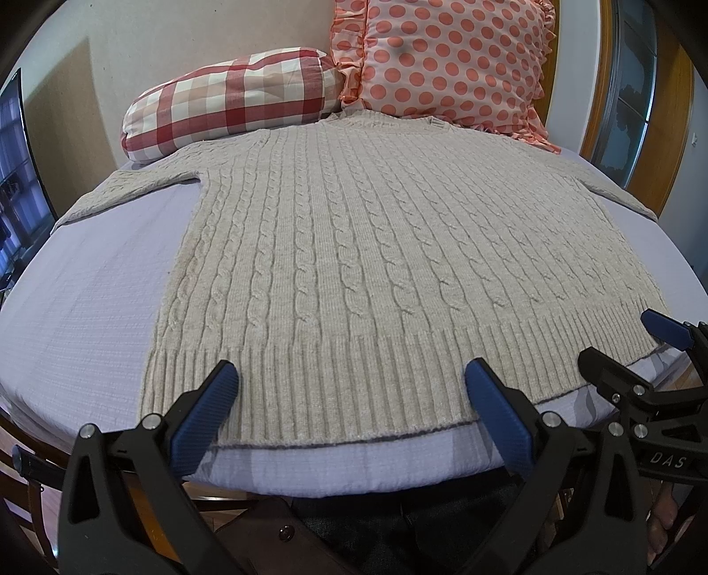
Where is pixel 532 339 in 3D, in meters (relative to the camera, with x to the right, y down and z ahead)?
(0.093, 0.025, 0.116)

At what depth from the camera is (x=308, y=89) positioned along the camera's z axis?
348 mm

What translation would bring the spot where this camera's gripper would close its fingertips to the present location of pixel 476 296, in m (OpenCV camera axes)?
(0.067, -0.032, 0.005)

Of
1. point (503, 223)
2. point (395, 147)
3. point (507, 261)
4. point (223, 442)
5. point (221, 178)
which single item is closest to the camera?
point (223, 442)

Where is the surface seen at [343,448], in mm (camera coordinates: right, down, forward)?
(-3, 59, 90)

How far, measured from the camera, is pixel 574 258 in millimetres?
161

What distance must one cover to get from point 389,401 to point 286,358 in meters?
0.046

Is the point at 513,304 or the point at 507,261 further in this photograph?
the point at 507,261

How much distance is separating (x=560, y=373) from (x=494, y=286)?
0.205 ft

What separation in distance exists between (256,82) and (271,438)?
0.474m

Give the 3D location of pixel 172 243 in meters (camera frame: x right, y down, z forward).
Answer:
(-0.144, -0.037, 0.181)

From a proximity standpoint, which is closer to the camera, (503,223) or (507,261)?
(507,261)

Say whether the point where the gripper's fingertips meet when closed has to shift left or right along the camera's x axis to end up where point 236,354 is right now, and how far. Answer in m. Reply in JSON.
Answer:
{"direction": "left", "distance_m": 0.051}

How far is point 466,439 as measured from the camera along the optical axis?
0.090 meters

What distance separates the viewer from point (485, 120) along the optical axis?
1.365ft

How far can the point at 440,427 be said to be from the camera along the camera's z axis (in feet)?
0.306

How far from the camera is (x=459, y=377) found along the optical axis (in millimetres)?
106

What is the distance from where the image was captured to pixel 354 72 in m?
0.360

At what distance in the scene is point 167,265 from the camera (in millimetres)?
164

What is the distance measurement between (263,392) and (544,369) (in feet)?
0.428

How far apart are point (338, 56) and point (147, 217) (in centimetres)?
41.4

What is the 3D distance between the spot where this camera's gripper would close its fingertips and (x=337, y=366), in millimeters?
21

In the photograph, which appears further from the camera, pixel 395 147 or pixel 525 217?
pixel 395 147

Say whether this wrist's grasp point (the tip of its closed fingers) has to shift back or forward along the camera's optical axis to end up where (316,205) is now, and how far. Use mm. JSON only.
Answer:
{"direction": "forward", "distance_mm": 66}

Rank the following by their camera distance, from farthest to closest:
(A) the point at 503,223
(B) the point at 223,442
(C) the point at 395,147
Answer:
(C) the point at 395,147, (A) the point at 503,223, (B) the point at 223,442

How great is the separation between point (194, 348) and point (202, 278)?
0.048 metres

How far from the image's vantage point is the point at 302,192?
8.35 inches
